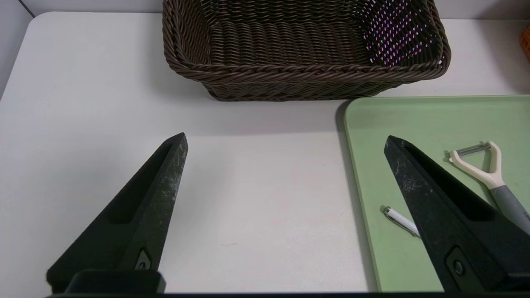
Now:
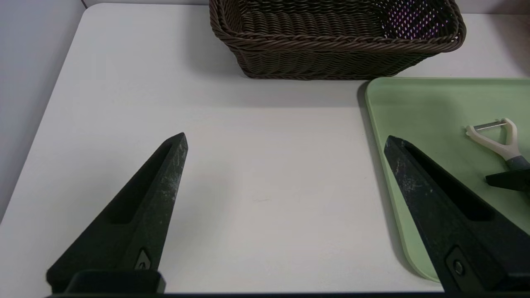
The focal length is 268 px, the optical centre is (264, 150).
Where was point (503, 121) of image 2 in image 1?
[488, 144]
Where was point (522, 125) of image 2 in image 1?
[507, 147]
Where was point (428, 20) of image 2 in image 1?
[411, 37]
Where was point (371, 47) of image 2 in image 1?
[347, 78]
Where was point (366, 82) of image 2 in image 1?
[345, 102]
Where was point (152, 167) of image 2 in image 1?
on the gripper
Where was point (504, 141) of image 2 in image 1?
[488, 169]
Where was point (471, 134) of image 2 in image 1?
[455, 161]
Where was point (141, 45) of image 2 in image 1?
[97, 63]
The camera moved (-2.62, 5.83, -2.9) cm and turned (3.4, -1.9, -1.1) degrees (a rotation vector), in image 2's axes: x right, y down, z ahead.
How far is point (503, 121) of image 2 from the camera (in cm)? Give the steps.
Same point in image 1: (488, 144)
Lens distortion: small
Without the rotation = (488, 144) rotated by (-3.4, 1.9, 1.1) degrees = (504, 164)
Shift in y = 164 − 121 = 43 px
Pixels from centre = 164 − 150 = 14 px
Depth = (focal length × move down − pixels from centre × move ahead) / shift = (268 × 5.83 − 14 × (-2.9)) / 43 = (1562.44 − (-40.6)) / 43 = 1603.04 / 43 = 37.3 cm
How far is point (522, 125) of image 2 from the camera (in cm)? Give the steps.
Same point in image 1: (507, 147)
Lens distortion: small
Without the rotation = (507, 147) rotated by (-3.4, 1.9, 1.1) degrees = (524, 168)
Shift in y = 168 − 125 = 43 px
Pixels from centre = 168 − 150 = 18 px
Depth = (focal length × move down − pixels from centre × move ahead) / shift = (268 × 5.83 − 18 × (-2.9)) / 43 = (1562.44 − (-52.2)) / 43 = 1614.64 / 43 = 37.5 cm
